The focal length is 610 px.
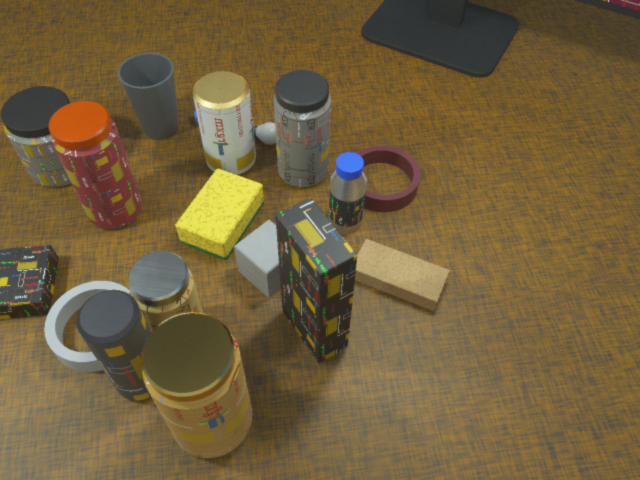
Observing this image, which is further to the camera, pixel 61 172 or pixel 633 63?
pixel 633 63

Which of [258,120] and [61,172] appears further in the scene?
[258,120]

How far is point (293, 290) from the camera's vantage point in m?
0.600

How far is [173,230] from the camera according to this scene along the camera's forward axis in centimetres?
74.4

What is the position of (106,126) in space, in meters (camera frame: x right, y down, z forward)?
(-0.223, -0.118, 0.637)

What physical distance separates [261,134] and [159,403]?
0.428 meters

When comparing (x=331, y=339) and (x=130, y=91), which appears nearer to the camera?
(x=331, y=339)

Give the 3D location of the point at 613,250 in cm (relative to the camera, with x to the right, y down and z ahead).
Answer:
(35.3, 1.3, 73.4)

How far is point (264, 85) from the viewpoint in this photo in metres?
0.904

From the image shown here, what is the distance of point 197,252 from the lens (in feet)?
2.380

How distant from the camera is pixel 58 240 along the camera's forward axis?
2.406 ft

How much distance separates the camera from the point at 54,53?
943 millimetres

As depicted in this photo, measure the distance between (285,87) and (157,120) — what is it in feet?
0.682

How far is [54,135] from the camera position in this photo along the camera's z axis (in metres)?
0.627

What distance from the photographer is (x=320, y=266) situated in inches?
19.98

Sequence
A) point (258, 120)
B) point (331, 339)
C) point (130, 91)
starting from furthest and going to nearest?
point (258, 120) > point (130, 91) > point (331, 339)

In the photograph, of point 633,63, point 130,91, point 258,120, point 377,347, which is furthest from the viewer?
point 633,63

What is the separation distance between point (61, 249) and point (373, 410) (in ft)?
1.345

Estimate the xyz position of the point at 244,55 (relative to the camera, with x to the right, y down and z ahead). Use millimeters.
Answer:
(-117, -285, 945)

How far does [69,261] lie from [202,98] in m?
0.246

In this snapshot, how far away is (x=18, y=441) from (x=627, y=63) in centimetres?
96.6

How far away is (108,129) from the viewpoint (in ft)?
2.107

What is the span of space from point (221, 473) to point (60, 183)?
16.65 inches
